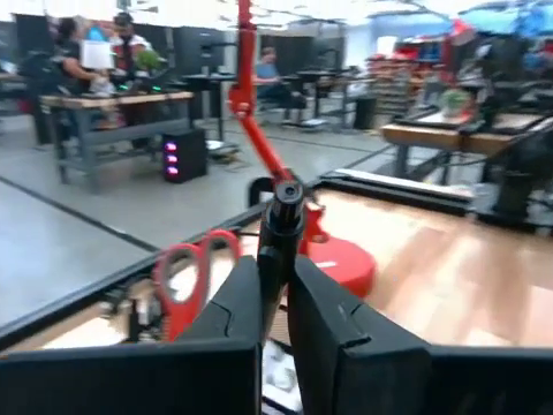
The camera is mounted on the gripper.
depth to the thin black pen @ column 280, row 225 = 0.098 m.
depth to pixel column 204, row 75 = 3.941 m.
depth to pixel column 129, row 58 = 3.332 m.
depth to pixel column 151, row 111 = 3.765 m.
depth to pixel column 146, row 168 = 4.199 m.
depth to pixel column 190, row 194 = 3.435 m.
